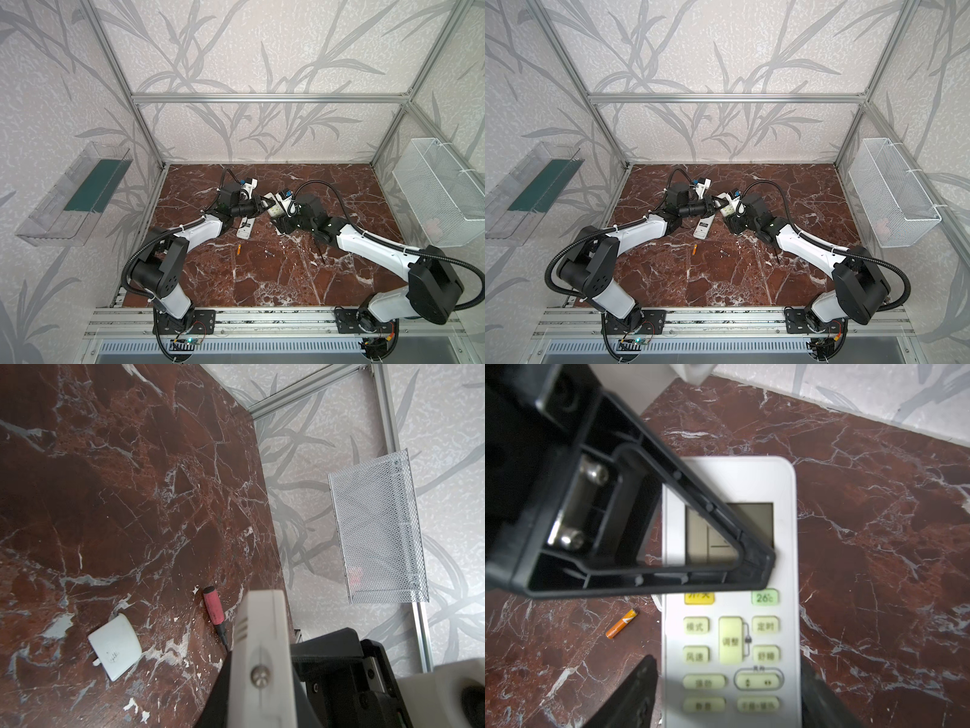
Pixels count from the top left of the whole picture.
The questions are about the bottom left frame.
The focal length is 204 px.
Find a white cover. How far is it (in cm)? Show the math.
Pixel: (115, 651)
Edges: (104, 624), (129, 667)
Size in the image = sqrt((129 - 104)^2 + (667 - 624)^2) = 50 px
True size ≈ 4.8 cm
Distance = focal length * true size / size in the image = 204 * 4.8 / 50 = 19.6 cm
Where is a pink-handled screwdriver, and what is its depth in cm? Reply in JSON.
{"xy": [214, 607], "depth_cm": 31.5}
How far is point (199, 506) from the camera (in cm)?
34.6
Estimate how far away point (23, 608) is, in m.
0.150
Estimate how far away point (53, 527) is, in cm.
17.2
